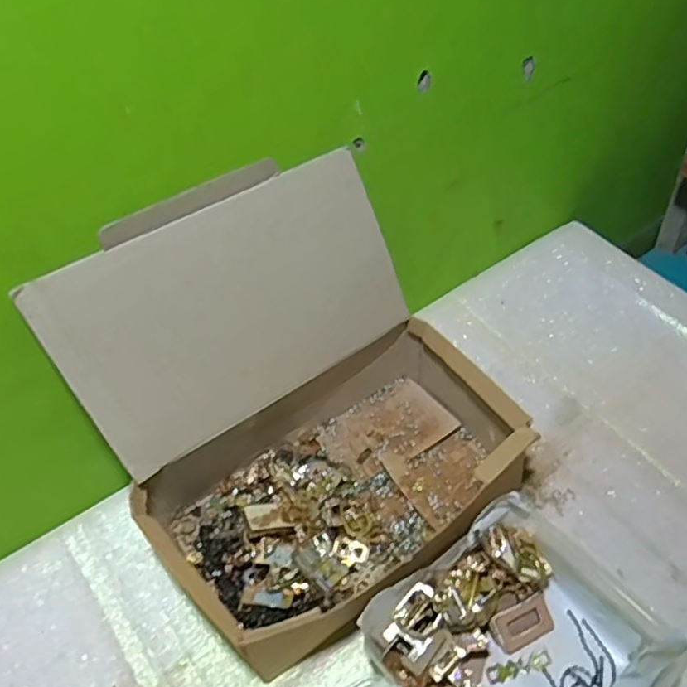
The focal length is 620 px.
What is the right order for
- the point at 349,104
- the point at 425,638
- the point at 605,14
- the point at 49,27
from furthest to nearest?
the point at 605,14
the point at 349,104
the point at 425,638
the point at 49,27

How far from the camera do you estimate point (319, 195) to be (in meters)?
0.602

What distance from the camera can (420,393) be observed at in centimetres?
72.7

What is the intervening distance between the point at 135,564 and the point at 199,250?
0.320m

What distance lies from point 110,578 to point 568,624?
442 millimetres

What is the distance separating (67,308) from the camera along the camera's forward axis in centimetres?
53.1

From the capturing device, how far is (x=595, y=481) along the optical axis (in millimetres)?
633

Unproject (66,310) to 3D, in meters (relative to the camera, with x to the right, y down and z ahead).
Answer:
(-0.216, -0.025, 0.531)

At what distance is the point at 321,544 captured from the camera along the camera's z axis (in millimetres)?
580

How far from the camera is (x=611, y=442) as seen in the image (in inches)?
26.14

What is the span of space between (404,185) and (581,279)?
292mm

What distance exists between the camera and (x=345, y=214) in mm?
616

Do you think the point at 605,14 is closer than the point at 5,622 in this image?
No

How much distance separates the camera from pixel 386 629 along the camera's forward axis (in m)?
0.498

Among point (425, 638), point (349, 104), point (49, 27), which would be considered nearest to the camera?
point (49, 27)

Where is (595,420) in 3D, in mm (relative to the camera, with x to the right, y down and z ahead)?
(290, 89, 682)

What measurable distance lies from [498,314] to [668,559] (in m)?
0.358

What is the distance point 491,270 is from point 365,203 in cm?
28.8

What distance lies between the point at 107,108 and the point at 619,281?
63.1 centimetres

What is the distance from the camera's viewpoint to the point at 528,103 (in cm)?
70.9

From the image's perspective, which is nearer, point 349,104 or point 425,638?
point 425,638

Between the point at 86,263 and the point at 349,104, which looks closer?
the point at 86,263

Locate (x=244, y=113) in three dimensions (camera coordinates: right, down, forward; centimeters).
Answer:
(-7.9, -19.0, 54.0)
